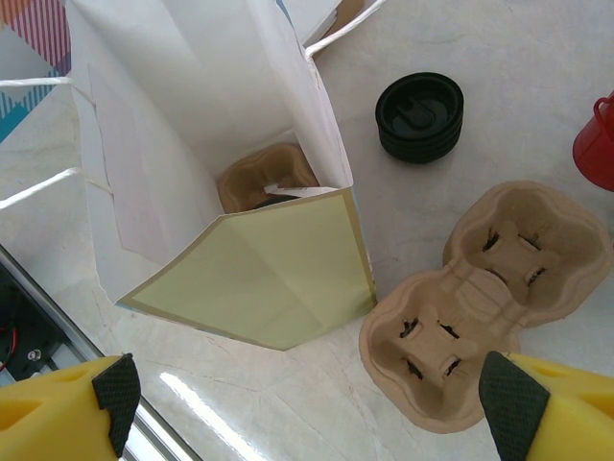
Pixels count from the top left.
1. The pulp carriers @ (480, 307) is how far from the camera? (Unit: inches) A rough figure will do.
11 in
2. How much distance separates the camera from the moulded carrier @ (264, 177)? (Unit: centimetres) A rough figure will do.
45 cm
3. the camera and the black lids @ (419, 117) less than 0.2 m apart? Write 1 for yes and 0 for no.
0
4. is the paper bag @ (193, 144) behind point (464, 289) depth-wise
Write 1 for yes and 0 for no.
1
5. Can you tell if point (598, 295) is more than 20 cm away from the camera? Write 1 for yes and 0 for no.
1
